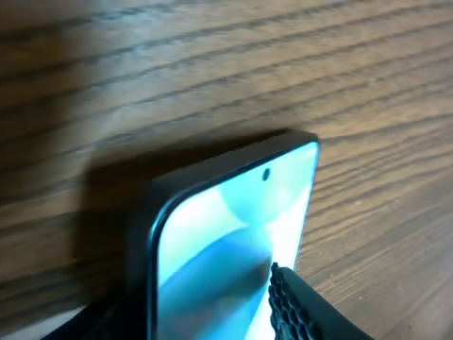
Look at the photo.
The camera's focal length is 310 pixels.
in-hand camera vertical offset from the gripper's centerline to the phone: 2.6 centimetres up
hand lateral shift for the phone: 0.2 centimetres right
